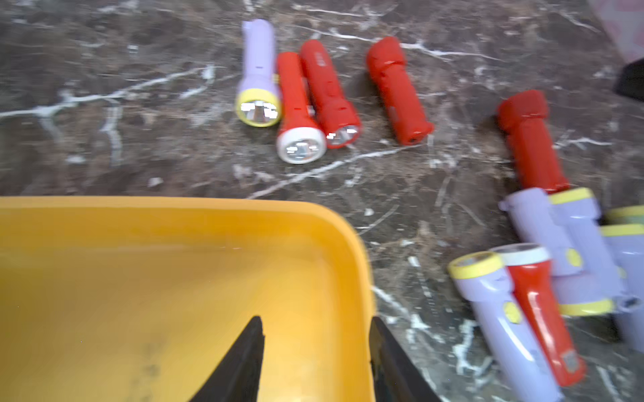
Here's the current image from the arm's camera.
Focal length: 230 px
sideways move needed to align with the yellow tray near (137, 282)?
It comes to 6.2 in left.
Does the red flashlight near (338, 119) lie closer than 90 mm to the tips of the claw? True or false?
False
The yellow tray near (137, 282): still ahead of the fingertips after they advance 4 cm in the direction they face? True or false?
True
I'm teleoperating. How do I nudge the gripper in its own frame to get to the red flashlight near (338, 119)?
Go 0.9 in right, 2.1 in up and 7.1 in forward.
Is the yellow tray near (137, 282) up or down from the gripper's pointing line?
To aim directly at the yellow tray near (137, 282), the end effector must shift, in its own frame, down.
